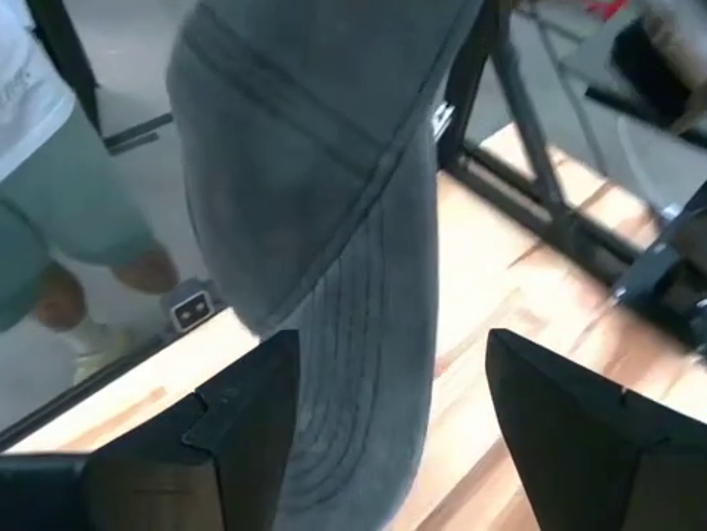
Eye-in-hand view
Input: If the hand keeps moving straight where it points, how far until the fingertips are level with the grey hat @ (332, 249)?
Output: 3.6 centimeters along the approach axis.
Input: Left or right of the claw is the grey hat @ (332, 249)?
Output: For the grey hat @ (332, 249), it's left.
